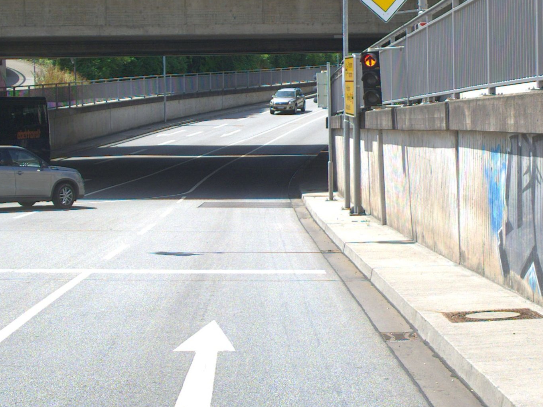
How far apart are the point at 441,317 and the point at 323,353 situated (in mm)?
1416

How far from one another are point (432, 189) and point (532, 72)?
7.02 m

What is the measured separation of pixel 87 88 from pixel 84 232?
152 feet

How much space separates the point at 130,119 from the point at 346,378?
229 ft

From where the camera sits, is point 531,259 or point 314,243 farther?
point 314,243

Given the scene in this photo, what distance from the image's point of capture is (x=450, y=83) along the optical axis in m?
18.3

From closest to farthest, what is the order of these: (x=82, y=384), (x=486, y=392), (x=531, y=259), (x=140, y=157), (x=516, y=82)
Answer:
(x=486, y=392) → (x=82, y=384) → (x=531, y=259) → (x=516, y=82) → (x=140, y=157)

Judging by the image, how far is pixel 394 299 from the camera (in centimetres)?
1424

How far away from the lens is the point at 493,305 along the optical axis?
40.2ft

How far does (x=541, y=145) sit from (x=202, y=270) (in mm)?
6689

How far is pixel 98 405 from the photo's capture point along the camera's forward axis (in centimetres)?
834

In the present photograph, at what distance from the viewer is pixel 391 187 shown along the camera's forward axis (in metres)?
25.2

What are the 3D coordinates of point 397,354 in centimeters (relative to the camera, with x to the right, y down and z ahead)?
(98, 116, 1056)

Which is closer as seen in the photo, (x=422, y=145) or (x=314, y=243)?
(x=422, y=145)

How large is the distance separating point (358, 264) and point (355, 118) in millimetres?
15408

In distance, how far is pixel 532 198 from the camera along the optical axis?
1249 centimetres

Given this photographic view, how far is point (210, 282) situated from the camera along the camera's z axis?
1625 centimetres

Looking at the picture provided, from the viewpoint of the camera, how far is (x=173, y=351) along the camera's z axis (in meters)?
10.7

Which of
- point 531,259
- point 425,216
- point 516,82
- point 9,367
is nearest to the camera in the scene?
point 9,367

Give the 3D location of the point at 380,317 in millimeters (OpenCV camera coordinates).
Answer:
(1020, 1062, 12813)

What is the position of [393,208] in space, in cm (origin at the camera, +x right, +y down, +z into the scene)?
(225, 9, 2530)

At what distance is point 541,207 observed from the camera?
12136mm

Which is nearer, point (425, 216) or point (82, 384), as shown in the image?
point (82, 384)
